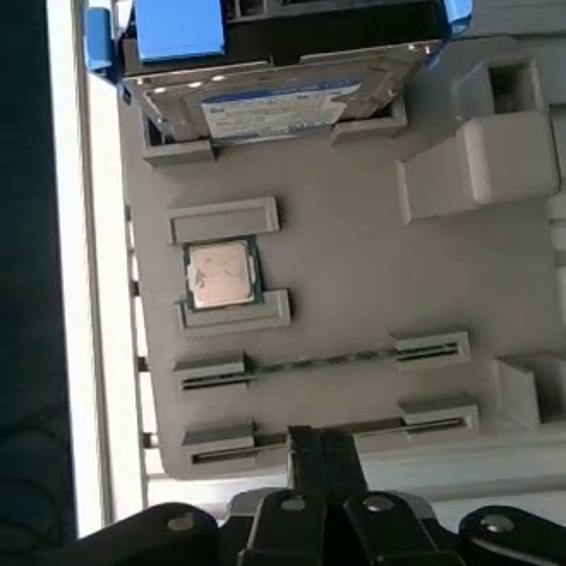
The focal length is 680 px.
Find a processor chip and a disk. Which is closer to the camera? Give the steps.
Processor chip: pixel (220, 276), depth ≈ 34.1 cm
Disk: pixel (275, 86), depth ≈ 23.5 cm
Depths: 23.5 < 34.1
Closer to the camera: disk
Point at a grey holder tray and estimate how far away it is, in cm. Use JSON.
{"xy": [446, 295], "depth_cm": 35.4}
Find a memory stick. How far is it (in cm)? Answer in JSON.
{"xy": [318, 364], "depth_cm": 34.1}
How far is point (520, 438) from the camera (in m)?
0.359
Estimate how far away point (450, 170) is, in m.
0.262
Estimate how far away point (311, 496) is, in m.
0.116
